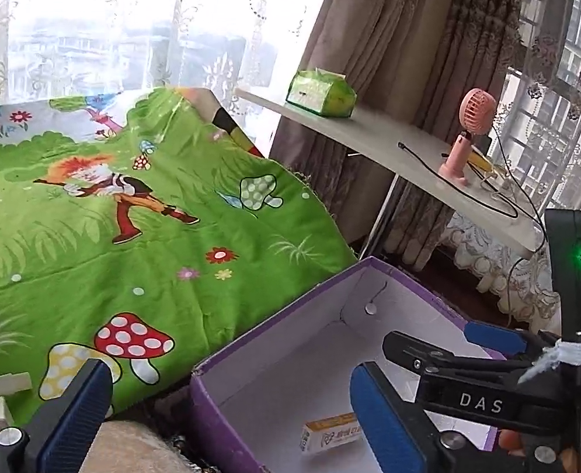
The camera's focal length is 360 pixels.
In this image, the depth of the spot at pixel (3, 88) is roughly forty-nine centimetres.
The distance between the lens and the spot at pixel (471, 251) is one hundred sixty-six centimetres.
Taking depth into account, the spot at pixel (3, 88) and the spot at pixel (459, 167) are ninety centimetres apart.
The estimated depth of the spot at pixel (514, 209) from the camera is sixty-five centimetres.
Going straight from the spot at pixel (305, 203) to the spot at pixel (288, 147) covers sixty-nine centimetres.
